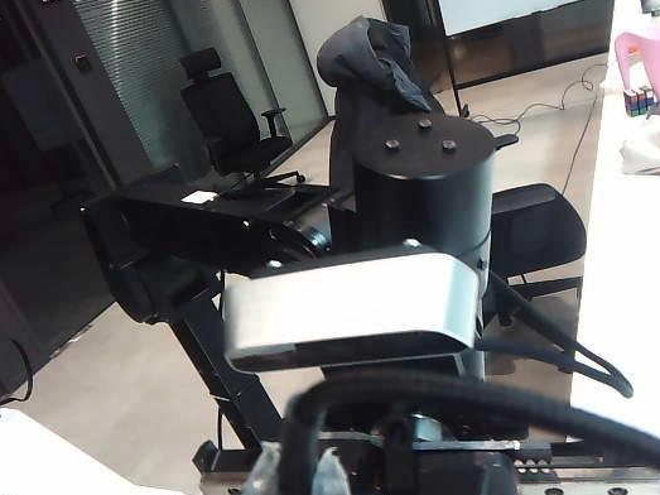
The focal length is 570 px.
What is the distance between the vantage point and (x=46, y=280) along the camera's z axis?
11.424ft

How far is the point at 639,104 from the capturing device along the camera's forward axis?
4.863 feet

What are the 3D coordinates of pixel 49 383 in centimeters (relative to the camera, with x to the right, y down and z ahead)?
(-142.8, 69.2, 300.5)

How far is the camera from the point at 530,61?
4793 millimetres

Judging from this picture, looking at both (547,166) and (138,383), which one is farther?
(547,166)

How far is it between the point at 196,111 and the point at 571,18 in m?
3.024

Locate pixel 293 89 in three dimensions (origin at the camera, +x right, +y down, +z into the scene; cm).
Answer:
(-35.6, -154.5, 559.2)

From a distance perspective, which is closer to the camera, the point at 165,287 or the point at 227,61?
the point at 165,287

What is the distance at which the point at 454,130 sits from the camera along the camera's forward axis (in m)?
0.247

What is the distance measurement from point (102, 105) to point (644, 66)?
3265mm

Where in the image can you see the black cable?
(506, 407)

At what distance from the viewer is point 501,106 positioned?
14.921ft

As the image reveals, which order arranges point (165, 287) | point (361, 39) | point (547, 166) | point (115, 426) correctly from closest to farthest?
point (165, 287) → point (361, 39) → point (115, 426) → point (547, 166)

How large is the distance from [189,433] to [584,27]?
421.6cm

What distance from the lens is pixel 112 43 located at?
3934 millimetres

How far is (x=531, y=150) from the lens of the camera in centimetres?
356.0

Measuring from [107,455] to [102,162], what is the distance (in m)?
2.142

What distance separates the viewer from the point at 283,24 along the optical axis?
18.212 feet
